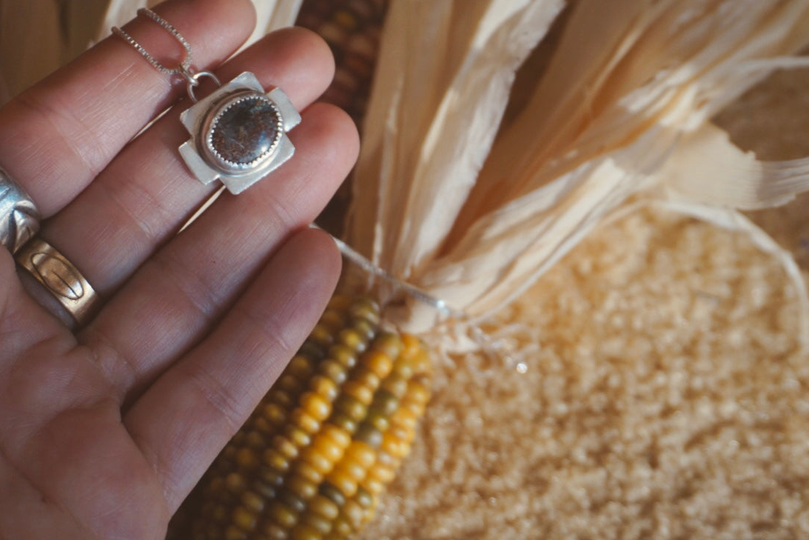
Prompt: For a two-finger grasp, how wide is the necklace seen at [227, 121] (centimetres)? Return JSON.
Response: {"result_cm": 2.3}

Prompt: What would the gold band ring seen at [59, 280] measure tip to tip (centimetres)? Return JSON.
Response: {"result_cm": 2.0}

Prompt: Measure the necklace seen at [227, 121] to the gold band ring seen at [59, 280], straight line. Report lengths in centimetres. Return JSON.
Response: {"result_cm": 4.5}

